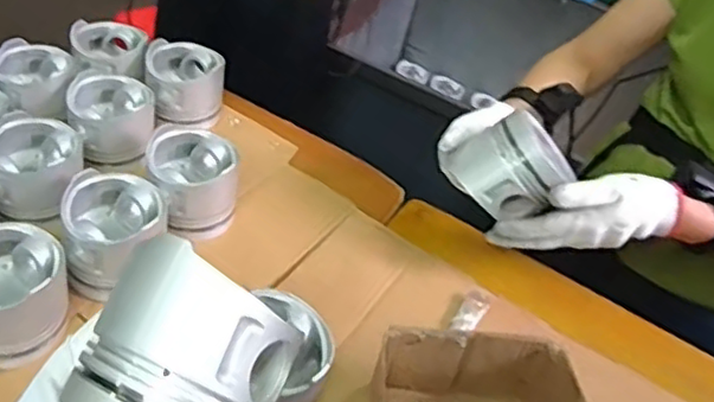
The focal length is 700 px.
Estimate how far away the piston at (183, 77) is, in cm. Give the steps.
Edges: (183, 42), (184, 125)
Actual size: about 11.2 cm
Size in pixels = sqrt((184 - 183)^2 + (125 - 42)^2) = 83 px
Depth = focal length * actual size / size in pixels = 700 * 11.2 / 83 = 94.5 cm
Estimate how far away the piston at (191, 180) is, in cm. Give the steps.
Edges: (191, 127), (191, 235)
Actual size: about 12.5 cm
Size in pixels = 235 - 127 = 108 px
Depth = focal length * actual size / size in pixels = 700 * 12.5 / 108 = 81.0 cm
